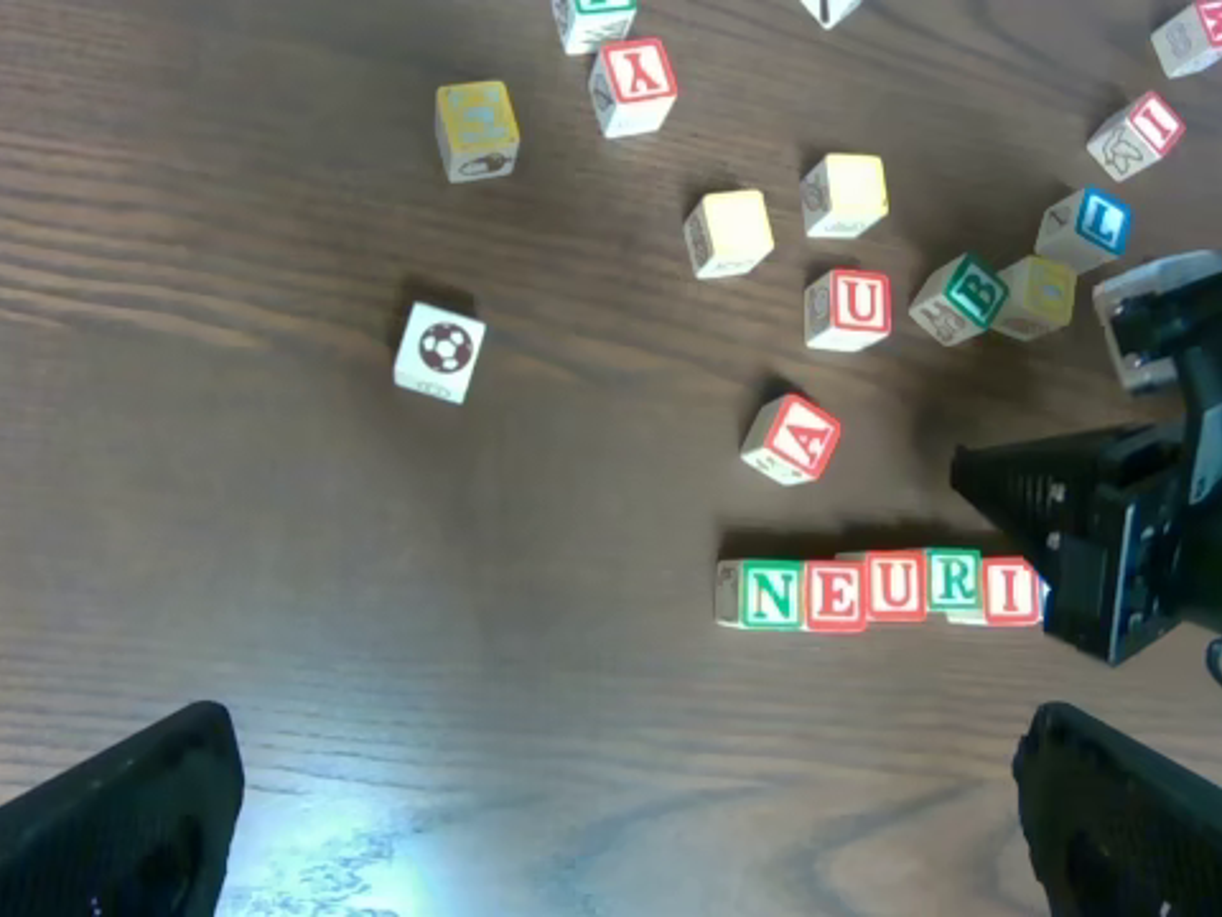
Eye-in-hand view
The span of the yellow-faced cube at (726, 227) from edge to edge is 3.9 centimetres.
The green-faced cube at (759, 584) has a width of 3.7 centimetres.
The distance separating the yellow-faced cube at (726, 227) and the green-faced cube at (759, 584) is roughly 16.1 centimetres.
The physical width of the red-faced cube at (851, 294) comes out to 3.9 centimetres.
